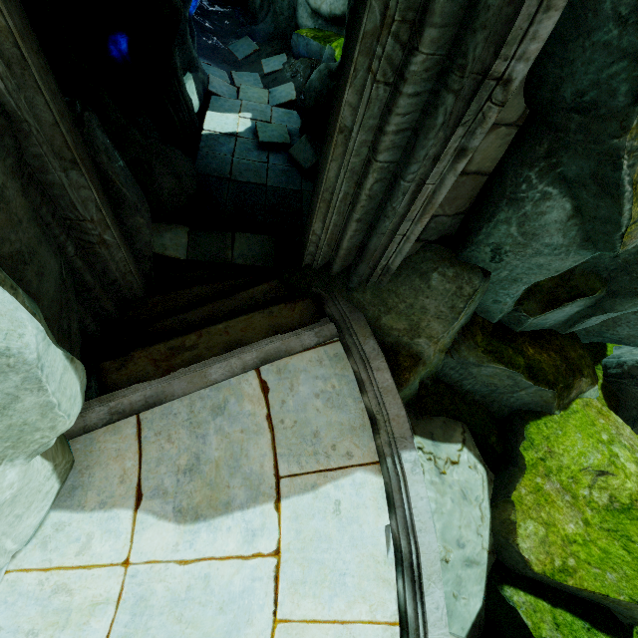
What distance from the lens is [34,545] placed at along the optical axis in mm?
2957

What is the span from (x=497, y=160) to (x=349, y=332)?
264 cm

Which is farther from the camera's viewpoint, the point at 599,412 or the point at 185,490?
the point at 599,412

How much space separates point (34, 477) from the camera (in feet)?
8.67

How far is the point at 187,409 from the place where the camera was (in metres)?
3.78

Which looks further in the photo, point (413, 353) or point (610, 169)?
point (413, 353)

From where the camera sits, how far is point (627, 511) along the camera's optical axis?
4477 millimetres

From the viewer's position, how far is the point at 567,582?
4176 millimetres

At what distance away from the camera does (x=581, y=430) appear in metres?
4.91

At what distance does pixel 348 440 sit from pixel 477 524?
2.29m

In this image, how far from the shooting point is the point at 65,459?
122 inches

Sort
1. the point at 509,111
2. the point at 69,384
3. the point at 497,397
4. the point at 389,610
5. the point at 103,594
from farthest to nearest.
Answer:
the point at 497,397
the point at 389,610
the point at 103,594
the point at 509,111
the point at 69,384

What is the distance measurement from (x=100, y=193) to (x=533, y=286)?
5.55 m

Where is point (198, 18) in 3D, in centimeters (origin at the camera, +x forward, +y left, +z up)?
(1059, 399, 997)

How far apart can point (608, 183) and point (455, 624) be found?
5.13 metres

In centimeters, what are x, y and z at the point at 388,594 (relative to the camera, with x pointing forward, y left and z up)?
(332, -72, -287)

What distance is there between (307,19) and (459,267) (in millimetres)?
9478

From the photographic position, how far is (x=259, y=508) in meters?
3.45

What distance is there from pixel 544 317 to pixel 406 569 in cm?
384

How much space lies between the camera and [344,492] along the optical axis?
3689mm

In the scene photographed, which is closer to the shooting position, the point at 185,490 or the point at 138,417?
the point at 185,490

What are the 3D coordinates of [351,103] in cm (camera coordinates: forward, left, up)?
(291, -30, 197)

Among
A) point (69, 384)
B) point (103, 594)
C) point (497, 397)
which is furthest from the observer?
point (497, 397)
